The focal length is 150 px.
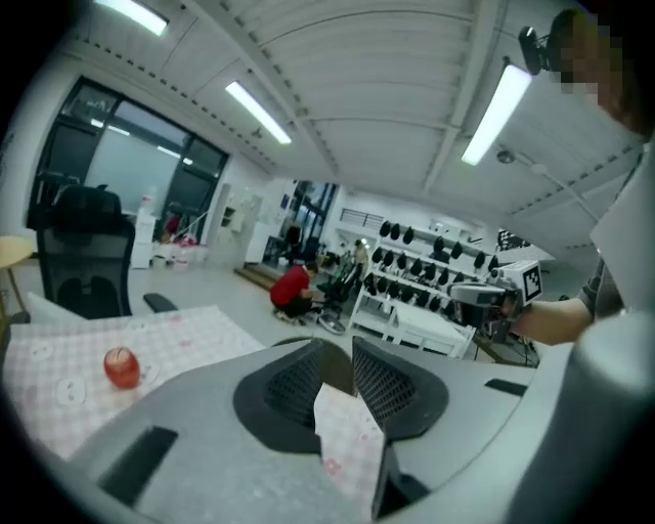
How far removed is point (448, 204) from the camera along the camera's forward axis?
101.18 inches

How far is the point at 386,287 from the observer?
2.355 metres

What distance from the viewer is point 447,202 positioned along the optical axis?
2.571 meters

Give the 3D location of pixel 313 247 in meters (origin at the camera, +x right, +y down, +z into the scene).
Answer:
(-0.676, -0.547, 5.317)

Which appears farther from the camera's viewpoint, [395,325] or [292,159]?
[292,159]

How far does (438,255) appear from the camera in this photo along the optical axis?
2.224 metres

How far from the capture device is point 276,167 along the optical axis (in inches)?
150.09

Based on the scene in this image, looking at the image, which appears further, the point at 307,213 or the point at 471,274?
the point at 307,213

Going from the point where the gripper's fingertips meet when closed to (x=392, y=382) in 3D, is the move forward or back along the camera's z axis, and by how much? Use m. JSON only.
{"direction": "back", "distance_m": 0.048}

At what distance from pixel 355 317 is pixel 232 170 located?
4.099 metres

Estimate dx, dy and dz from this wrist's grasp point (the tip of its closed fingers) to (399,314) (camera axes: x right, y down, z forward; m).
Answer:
(0.592, 0.416, 1.197)

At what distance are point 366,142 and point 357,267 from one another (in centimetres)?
211.0

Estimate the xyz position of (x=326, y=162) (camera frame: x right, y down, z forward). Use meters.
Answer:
(-0.123, -1.981, 2.737)

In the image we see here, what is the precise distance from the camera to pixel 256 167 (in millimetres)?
3415

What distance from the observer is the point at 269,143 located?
8.872 feet

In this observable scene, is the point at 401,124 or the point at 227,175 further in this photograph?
the point at 227,175

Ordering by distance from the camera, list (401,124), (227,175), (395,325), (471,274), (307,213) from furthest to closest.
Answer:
(307,213) > (227,175) > (395,325) > (471,274) > (401,124)

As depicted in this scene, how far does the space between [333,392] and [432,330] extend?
1.117 m

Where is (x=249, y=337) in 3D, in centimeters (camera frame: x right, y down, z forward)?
(-28.5, 25.2, 46.0)

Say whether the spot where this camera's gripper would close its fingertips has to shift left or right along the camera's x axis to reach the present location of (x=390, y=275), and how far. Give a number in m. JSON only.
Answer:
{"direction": "right", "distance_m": 0.887}

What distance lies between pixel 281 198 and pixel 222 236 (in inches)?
96.17

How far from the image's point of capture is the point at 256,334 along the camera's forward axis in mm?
1617

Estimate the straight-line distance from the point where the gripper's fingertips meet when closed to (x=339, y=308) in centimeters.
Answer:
305.8

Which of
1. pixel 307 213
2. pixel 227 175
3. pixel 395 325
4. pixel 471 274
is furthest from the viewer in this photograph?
pixel 307 213

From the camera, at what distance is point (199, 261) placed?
2.589 m

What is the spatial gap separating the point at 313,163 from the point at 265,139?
1.169 metres

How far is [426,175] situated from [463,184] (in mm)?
691
